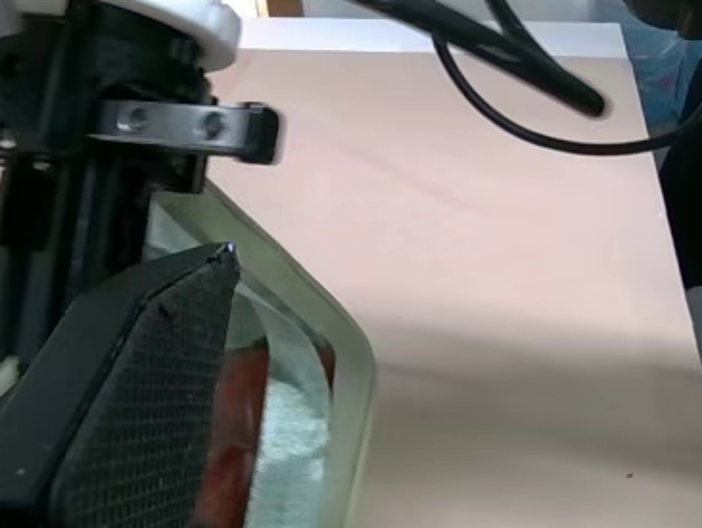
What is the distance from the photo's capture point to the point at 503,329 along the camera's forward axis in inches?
15.89

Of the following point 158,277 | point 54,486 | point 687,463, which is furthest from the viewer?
point 687,463

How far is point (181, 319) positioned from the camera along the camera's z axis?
0.09 m

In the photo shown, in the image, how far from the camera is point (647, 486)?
32.2 centimetres

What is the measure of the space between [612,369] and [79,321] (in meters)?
0.34

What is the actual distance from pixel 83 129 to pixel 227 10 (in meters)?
0.05

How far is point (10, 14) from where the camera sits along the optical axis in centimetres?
17.0

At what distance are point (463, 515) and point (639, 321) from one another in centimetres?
15.5

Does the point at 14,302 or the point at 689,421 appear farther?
the point at 689,421

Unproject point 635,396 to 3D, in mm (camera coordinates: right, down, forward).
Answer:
(139, 65, 360)

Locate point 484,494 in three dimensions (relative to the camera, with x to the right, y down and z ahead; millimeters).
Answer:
(58, 98, 324)

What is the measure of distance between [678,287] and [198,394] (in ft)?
1.28

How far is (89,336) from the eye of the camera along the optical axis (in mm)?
75

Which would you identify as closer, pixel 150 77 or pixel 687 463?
pixel 150 77

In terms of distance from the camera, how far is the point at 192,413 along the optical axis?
0.289ft

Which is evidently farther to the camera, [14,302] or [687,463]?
[687,463]

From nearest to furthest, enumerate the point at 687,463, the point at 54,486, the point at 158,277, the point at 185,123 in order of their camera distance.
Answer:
the point at 54,486
the point at 158,277
the point at 185,123
the point at 687,463

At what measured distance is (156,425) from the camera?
0.253ft

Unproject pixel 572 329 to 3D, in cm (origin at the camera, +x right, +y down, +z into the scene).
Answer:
(11.9, 3.5, 39.9)

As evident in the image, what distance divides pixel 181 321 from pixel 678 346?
1.162 ft

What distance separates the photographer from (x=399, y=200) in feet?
1.68

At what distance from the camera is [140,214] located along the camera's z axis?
0.21 meters

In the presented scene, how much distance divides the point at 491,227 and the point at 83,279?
12.93 inches
